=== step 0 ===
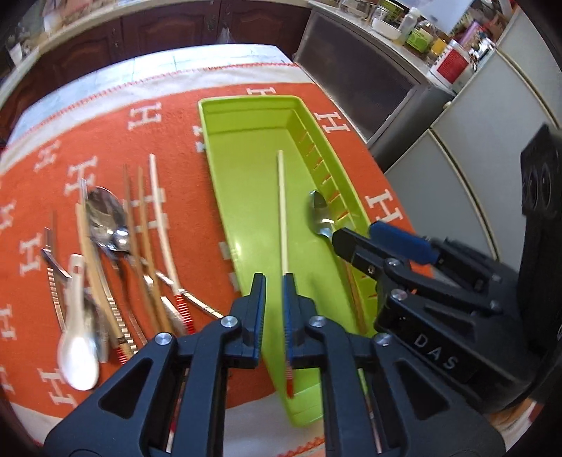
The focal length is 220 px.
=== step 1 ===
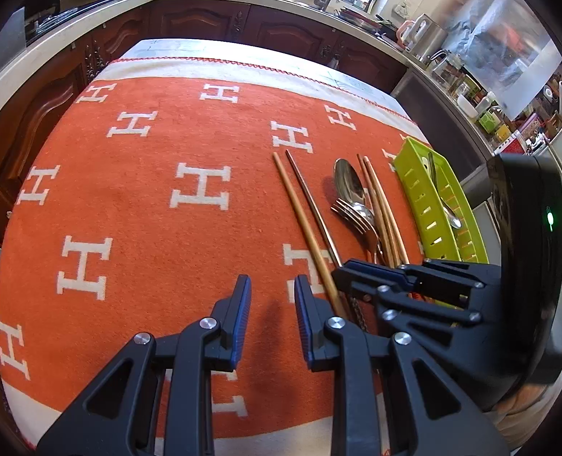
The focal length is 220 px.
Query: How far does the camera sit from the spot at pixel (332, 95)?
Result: 32.2 cm.
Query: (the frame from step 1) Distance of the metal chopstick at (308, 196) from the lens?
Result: 19.7 cm.
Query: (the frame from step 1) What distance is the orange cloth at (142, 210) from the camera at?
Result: 14.2 cm.
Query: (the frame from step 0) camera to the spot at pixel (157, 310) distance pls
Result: 14.1 cm.
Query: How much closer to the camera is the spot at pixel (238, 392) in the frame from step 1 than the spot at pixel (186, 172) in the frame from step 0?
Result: 9.3 cm.
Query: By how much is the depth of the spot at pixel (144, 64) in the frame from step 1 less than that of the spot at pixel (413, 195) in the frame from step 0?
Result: 32.7 cm.
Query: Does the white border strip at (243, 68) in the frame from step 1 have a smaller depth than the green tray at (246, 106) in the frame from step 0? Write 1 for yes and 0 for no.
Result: 0
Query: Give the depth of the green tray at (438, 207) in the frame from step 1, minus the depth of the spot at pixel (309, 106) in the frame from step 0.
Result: -9.1 cm.
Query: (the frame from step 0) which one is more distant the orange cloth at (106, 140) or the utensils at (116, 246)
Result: The orange cloth.
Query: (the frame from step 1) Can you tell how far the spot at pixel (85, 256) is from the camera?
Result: 11.1 cm.
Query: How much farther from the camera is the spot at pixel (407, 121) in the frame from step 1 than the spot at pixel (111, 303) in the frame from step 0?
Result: 28.3 cm.
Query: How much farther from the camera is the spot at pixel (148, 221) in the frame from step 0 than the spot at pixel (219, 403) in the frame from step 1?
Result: 7.1 cm.
